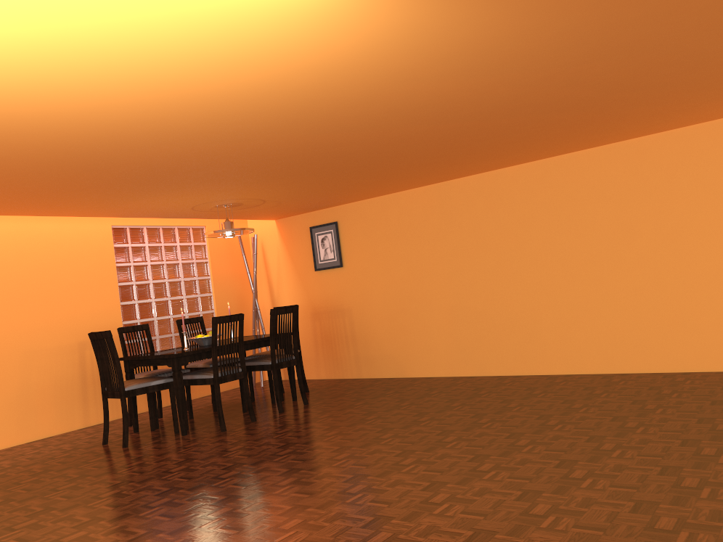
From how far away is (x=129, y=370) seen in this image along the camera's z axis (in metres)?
4.85

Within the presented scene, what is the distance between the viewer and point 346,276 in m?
6.35

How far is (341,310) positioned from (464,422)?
8.96 ft

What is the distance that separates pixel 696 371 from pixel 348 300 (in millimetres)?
3108

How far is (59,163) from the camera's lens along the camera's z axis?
3.37m

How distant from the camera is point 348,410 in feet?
15.5

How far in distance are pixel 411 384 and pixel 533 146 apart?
2239 mm

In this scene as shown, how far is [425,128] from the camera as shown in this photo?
358 cm

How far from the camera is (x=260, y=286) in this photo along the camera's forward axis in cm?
706

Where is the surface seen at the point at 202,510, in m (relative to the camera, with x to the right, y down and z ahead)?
(-0.69, 1.04, 2.79)

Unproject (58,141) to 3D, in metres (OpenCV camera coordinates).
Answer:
(-1.40, -0.60, 2.97)

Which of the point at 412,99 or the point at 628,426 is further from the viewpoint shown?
the point at 628,426

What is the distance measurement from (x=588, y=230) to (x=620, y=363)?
1.03 meters

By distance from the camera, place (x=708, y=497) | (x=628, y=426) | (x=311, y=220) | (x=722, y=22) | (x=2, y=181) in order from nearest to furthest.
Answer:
(x=708, y=497) → (x=722, y=22) → (x=628, y=426) → (x=2, y=181) → (x=311, y=220)

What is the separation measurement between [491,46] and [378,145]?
151 cm

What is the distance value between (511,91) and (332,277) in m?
3.66

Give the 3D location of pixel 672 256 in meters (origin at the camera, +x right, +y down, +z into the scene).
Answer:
(2.21, -0.10, 4.59)

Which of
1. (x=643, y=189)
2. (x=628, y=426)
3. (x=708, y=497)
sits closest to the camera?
(x=708, y=497)

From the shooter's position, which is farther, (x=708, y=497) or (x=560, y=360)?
(x=560, y=360)

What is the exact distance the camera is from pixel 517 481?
2663 millimetres

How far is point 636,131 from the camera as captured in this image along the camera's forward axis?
445 cm

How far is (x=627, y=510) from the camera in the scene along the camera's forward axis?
222 cm

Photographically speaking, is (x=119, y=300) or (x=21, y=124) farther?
(x=119, y=300)
